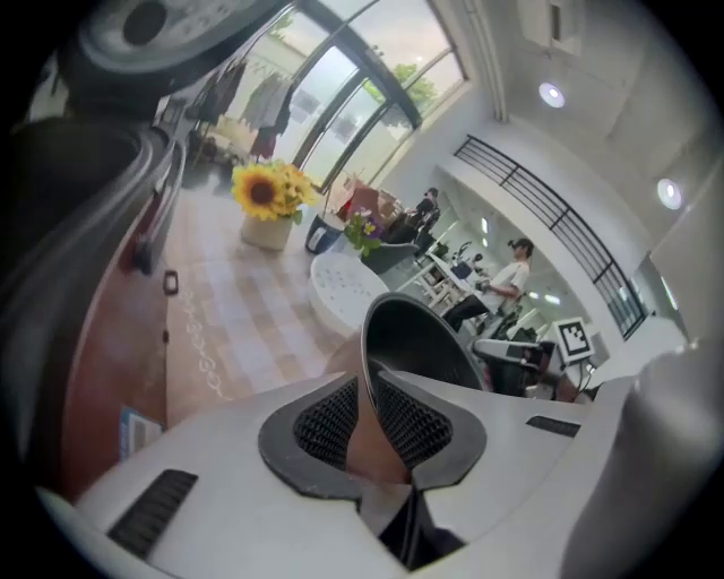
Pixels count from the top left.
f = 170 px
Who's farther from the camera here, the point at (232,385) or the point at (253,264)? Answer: Looks like the point at (253,264).
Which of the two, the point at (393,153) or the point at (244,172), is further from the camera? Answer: The more distant is the point at (393,153).
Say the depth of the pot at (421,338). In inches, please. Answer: I'd estimate 7.4 inches.
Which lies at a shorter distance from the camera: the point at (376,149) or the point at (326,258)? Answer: The nearer one is the point at (326,258).
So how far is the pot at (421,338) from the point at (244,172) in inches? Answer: About 13.8 inches apart.
